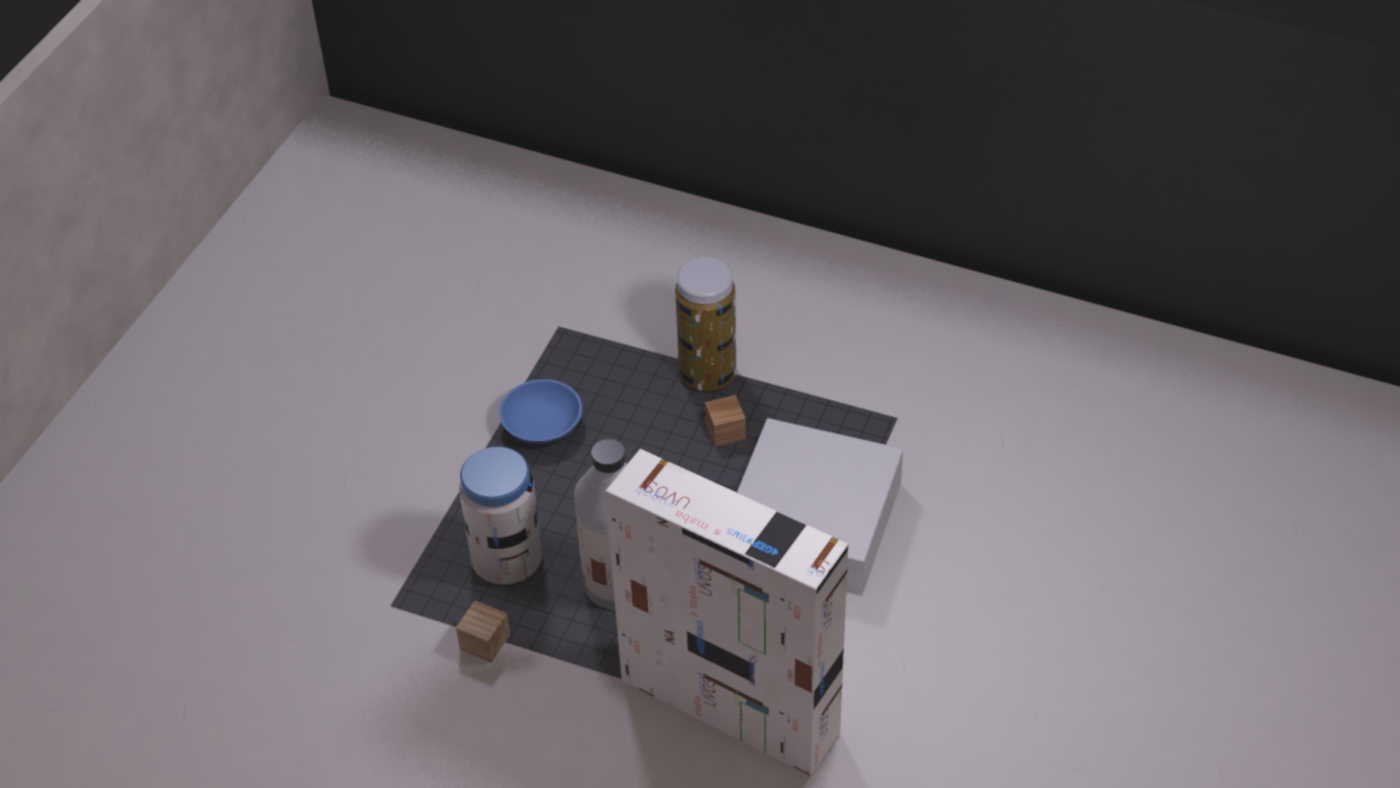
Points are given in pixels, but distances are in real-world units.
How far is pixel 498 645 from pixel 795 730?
0.314 m

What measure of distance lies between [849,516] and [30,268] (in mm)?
855

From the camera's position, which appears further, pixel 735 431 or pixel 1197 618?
pixel 735 431

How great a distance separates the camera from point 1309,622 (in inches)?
81.24

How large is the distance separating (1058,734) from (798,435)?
1.311ft

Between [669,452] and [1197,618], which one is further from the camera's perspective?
[669,452]

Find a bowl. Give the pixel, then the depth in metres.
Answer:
[540, 411], 2.263 metres

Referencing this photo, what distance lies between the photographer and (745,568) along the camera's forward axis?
1.790m

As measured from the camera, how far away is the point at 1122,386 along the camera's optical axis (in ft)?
7.461

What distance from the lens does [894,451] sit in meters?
2.149

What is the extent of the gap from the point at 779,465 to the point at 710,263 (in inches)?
8.81

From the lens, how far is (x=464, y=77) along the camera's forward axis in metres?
2.526

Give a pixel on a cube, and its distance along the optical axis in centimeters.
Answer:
(725, 420), 220.9 centimeters

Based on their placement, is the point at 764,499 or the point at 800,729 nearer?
the point at 800,729

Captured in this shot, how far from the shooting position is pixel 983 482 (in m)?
2.190

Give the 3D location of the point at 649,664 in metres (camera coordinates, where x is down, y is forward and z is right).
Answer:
(0.249, 1.986, -0.046)

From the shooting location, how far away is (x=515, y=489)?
202.2cm

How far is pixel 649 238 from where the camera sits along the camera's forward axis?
8.016 ft

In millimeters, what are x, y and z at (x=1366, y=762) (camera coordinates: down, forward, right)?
(334, 1957, 604)
